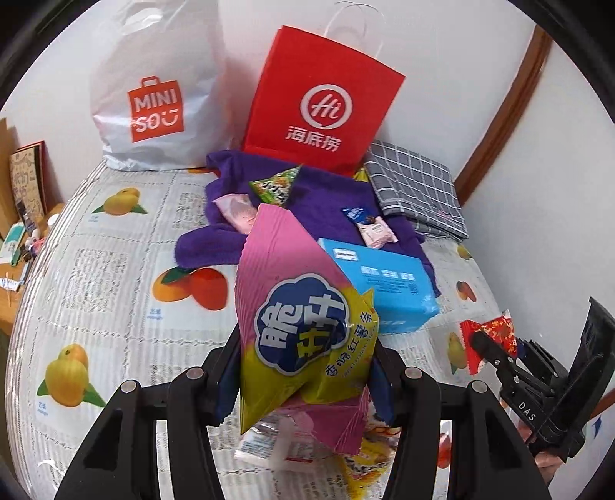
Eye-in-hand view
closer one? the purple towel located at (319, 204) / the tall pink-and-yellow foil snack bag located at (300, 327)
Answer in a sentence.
Of the tall pink-and-yellow foil snack bag located at (300, 327) and the purple towel located at (319, 204), the one nearer the lens is the tall pink-and-yellow foil snack bag.

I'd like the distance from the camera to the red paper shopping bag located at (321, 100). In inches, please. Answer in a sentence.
From where the picture was taken, the red paper shopping bag located at (321, 100) is about 12.2 in away.

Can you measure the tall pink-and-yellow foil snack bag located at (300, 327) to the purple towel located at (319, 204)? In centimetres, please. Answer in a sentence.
A string stretched from the tall pink-and-yellow foil snack bag located at (300, 327) to the purple towel located at (319, 204) would measure 34.0 cm.

